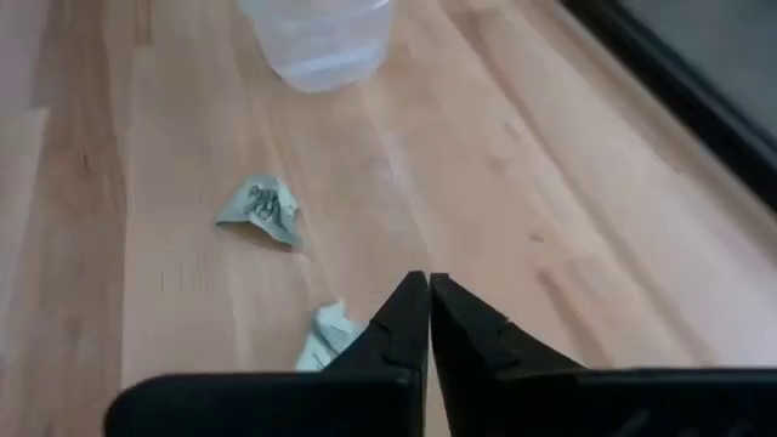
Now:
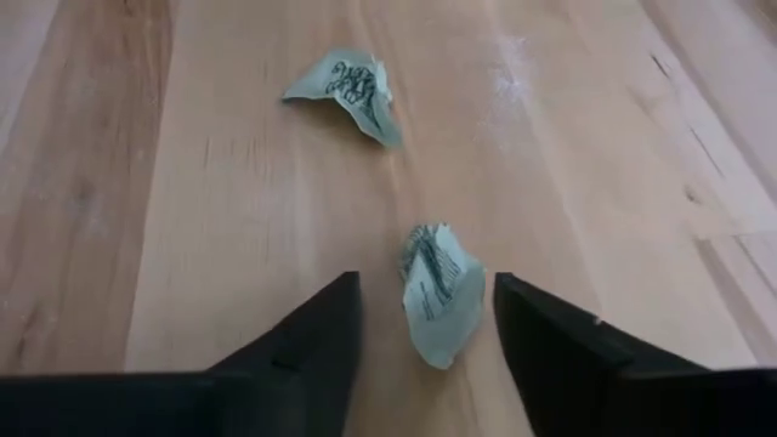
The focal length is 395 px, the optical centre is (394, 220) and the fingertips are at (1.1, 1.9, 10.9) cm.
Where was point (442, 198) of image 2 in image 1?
[343, 278]
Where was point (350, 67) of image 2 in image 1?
[261, 189]
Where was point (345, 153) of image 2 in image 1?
[265, 256]
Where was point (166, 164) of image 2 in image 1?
[133, 291]
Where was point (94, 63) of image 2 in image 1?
[68, 223]
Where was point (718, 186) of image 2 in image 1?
[556, 224]
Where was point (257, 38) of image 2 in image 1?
[191, 174]
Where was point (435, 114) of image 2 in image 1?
[332, 211]
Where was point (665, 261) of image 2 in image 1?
[515, 293]
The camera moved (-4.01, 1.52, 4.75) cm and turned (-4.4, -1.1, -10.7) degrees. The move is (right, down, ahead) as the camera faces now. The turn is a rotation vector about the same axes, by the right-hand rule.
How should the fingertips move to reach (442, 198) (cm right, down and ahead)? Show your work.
Same point in image 1: (343, 278)
Lens distortion: small
With the camera's turn undone = (343, 278) rotated by (4.4, 1.1, 10.7) degrees = (344, 238)
Shift in x = 344 - 442 = -98 px
Pixels from centre = 344 - 394 = -50 px
Depth = (focal length * move right - pixels from centre * move ahead) / shift = (395 * (-4.01) - (-50) * 4.75) / (-98) = (-1583.95 - (-237.5)) / (-98) = -1346.45 / (-98) = 13.7 cm
Right of the camera = (x - centre x) * depth / focal length = (442 - 394) * 13.7 / 395 = 1.7 cm
Down from the camera = (y - centre y) * depth / focal length = (198 - 220) * 13.7 / 395 = -0.8 cm
Offset = (right, down, depth) - fingertips = (1.7, -0.8, 13.7) - (1.1, 1.9, 10.9) = (0.6, -2.7, 2.8) cm
Between the fingers? no
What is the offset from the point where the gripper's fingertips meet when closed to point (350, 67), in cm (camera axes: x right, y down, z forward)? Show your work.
Same point in image 1: (261, 189)
Lens distortion: small
With the camera's turn undone = (261, 189) rotated by (4.4, 1.1, 10.7) degrees = (279, 135)
Shift in x = 279 - 350 = -71 px
Pixels from centre = 279 - 394 = -115 px
Depth = (focal length * move right - pixels from centre * move ahead) / shift = (395 * (-4.01) - (-115) * 4.75) / (-71) = (-1583.95 - (-546.25)) / (-71) = -1037.7 / (-71) = 14.6 cm
Right of the camera = (x - centre x) * depth / focal length = (350 - 394) * 14.6 / 395 = -1.6 cm
Down from the camera = (y - centre y) * depth / focal length = (67 - 220) * 14.6 / 395 = -5.7 cm
Offset = (right, down, depth) - fingertips = (-1.6, -5.7, 14.6) - (1.1, 1.9, 10.9) = (-2.7, -7.6, 3.7) cm
Between the fingers? no
